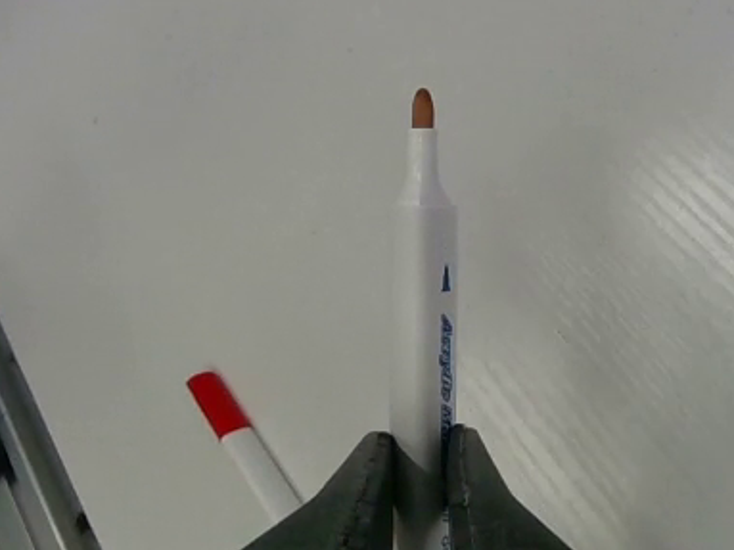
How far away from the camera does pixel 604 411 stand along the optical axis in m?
0.215

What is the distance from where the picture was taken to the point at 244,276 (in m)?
0.306

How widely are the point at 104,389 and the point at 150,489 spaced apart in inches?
2.06

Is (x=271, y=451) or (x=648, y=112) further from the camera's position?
(x=271, y=451)

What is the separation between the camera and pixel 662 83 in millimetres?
225

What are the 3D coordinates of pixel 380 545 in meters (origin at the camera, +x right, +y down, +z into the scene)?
(0.002, 0.039, 0.106)

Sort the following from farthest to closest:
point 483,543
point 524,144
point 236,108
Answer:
point 236,108 > point 524,144 > point 483,543

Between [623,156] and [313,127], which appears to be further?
[313,127]

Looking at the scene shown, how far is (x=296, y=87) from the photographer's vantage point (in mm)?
310

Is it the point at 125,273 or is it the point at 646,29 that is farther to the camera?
the point at 125,273

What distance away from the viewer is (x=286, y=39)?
1.041 feet

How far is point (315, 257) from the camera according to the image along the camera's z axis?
28.8cm

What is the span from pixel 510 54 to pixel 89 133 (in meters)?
0.216

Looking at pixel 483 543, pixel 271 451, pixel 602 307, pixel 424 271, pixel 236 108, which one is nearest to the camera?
pixel 483 543

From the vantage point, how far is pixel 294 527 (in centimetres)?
9.4

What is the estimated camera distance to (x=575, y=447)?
0.218m

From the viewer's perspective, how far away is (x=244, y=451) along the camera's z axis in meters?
0.287

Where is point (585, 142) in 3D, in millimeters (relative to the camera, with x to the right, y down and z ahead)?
(68, -41, 236)

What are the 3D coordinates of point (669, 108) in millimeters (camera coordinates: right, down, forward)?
(90, -50, 223)

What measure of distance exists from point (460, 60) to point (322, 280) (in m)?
0.092

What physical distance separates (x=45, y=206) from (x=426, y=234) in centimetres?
30.4

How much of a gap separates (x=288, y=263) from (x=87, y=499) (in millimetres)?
142

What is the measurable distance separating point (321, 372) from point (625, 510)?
0.119 metres
